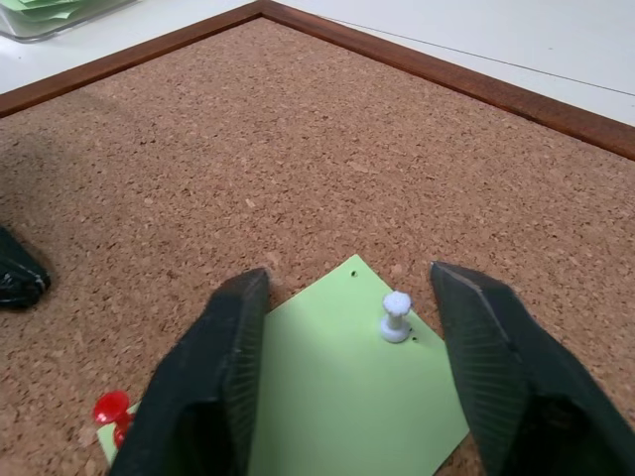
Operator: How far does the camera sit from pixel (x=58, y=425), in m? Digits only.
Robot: 0.086
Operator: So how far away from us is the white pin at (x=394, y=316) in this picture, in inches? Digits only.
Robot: 3.5
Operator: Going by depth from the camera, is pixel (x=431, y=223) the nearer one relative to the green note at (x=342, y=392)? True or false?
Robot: False.
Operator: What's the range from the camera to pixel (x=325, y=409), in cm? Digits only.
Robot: 8.6
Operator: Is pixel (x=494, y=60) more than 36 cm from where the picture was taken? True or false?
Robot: False.
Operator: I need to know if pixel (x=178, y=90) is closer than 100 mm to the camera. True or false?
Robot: False.
